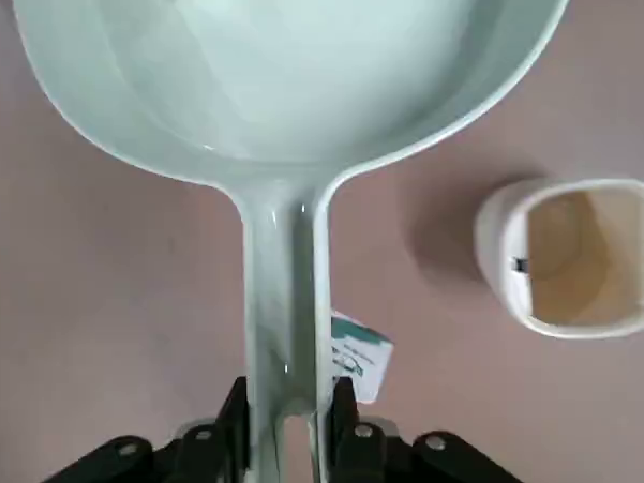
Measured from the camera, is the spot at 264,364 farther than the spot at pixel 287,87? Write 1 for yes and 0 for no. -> 0
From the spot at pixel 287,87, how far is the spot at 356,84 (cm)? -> 3.2 cm
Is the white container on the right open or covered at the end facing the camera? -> Open
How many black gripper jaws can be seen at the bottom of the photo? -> Two
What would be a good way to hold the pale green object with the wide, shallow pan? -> Grip it firmly by its handle
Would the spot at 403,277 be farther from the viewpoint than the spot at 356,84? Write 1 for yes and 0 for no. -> 1
